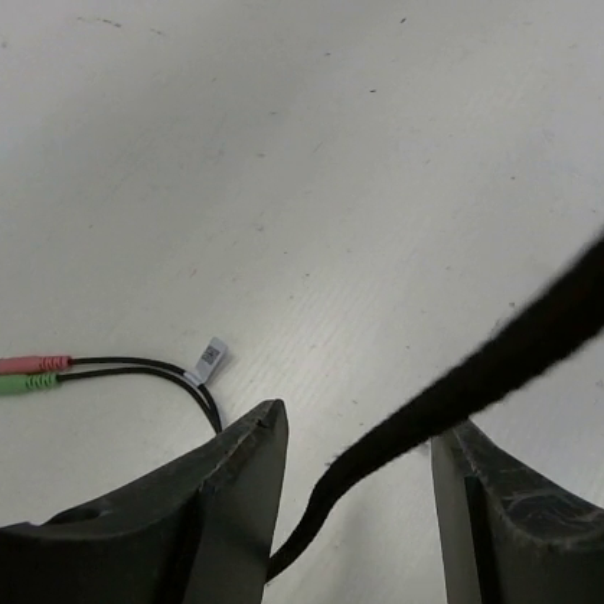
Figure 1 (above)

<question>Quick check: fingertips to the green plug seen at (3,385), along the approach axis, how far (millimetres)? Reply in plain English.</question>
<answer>Approx. 70mm.</answer>
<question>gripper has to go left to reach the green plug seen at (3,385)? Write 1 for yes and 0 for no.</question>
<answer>1</answer>
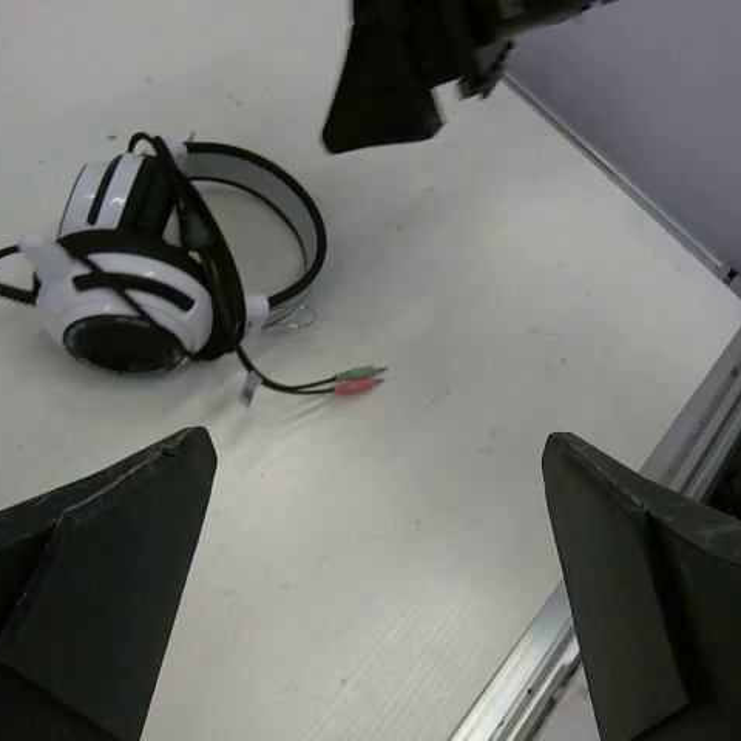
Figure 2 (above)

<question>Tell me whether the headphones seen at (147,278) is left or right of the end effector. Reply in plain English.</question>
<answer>Left, that's it.</answer>
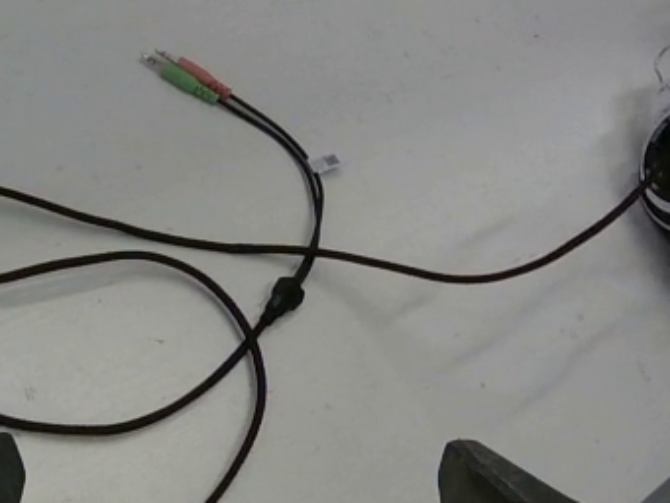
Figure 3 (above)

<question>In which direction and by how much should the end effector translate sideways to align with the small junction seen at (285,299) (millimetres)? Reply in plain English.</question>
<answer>I'd say 20mm right.</answer>
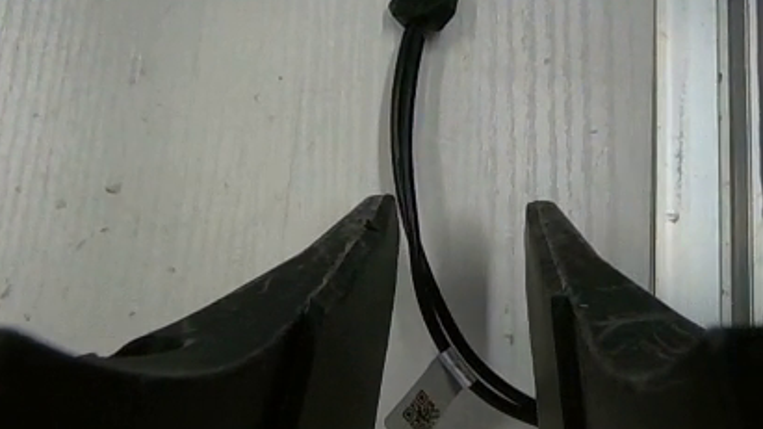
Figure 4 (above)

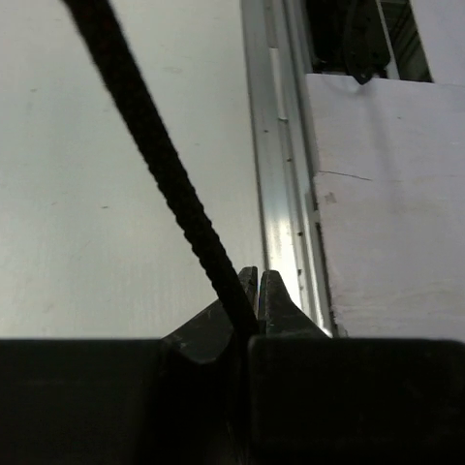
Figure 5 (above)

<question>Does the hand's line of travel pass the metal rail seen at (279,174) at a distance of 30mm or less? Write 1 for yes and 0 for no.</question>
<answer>0</answer>
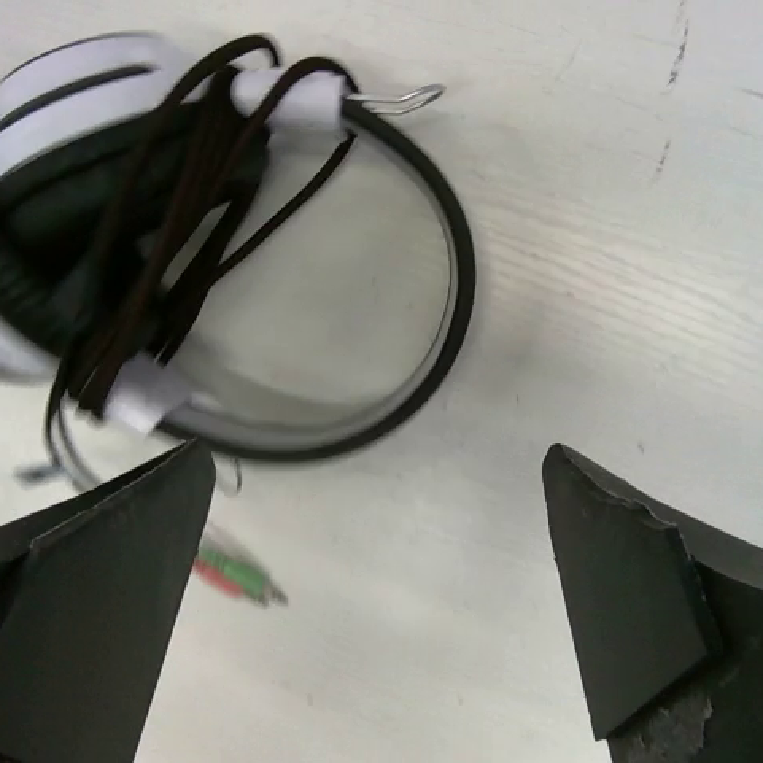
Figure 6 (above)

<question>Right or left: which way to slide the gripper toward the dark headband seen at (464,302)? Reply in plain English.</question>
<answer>Right, I think.</answer>
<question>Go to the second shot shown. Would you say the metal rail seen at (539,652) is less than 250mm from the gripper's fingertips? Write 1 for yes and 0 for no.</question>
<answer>0</answer>
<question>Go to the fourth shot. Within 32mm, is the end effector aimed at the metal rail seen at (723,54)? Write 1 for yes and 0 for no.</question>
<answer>0</answer>
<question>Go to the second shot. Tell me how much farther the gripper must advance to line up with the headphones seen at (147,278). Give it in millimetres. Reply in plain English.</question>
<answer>Approx. 166mm.</answer>
